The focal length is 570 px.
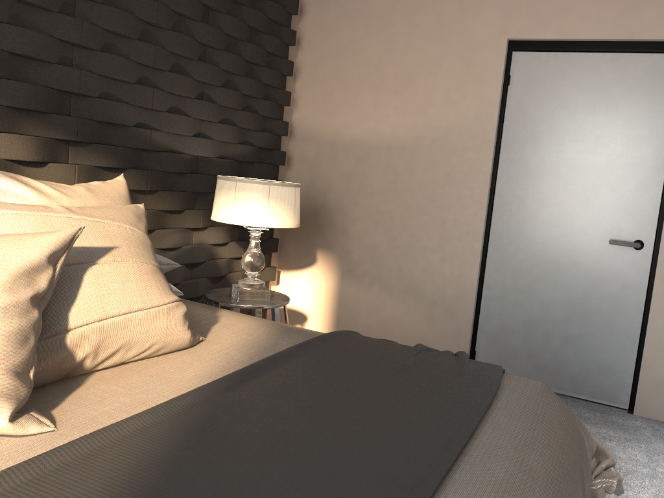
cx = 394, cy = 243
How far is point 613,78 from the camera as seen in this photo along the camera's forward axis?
325 centimetres

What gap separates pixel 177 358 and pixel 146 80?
1.72m

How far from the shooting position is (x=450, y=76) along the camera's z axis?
3568 millimetres

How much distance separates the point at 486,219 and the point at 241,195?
1527 millimetres

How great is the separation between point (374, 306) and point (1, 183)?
2.51 meters

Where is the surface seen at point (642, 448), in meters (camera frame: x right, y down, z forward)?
(1.23, 1.01, 2.82)

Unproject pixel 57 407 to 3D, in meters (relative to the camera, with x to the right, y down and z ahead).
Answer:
(-0.72, 0.35, 1.22)

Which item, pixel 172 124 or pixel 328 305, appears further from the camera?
pixel 328 305

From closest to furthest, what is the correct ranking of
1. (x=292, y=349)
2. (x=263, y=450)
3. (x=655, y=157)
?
(x=263, y=450), (x=292, y=349), (x=655, y=157)

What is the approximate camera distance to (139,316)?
147 cm

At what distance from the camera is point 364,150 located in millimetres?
3831

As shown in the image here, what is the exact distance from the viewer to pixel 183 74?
296cm

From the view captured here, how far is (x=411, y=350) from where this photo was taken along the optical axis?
184cm

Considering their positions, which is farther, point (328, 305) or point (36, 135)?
point (328, 305)

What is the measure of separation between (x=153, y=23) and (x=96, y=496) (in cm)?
244

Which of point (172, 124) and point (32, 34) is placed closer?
point (32, 34)

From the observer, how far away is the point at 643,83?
320cm

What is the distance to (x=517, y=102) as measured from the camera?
3.47 m

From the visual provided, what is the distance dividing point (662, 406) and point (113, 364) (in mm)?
2889

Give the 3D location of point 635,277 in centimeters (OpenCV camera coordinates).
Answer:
(138, 20, 327)

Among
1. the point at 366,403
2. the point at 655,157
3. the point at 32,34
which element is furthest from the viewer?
the point at 655,157

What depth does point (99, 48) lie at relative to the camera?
2.47m

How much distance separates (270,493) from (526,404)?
0.92m
